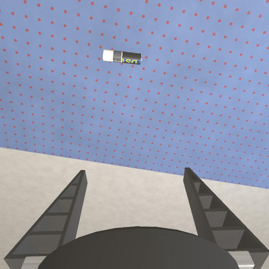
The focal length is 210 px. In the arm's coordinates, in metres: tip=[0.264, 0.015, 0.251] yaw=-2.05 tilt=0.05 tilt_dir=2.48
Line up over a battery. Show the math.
Battery: pixel (122, 56)
Going straight down, the gripper lands at: (133, 74)
Offset right in the picture ≈ -0.016 m
Offset up in the picture ≈ 0.028 m
Picture right, in the arm's axes = (cos(yaw), sin(yaw)) = (cos(-2.05), sin(-2.05)) = (-0.461, -0.887)
Picture up, in the arm's axes = (-sin(yaw), cos(yaw)) = (0.887, -0.461)
Move = offset right × picture right + offset up × picture up = -0.016 × (-0.461, -0.887) + 0.028 × (0.887, -0.461) = (0.032, 0.001) m
Target = tip + move = (0.264, 0.015) + (0.032, 0.001) = (0.296, 0.016) m
Distance to move = √(0.032² + 0.001²) = 0.032 m
Lined up already (within 0.02 m)? 0.032 ≥ 0.02, so no
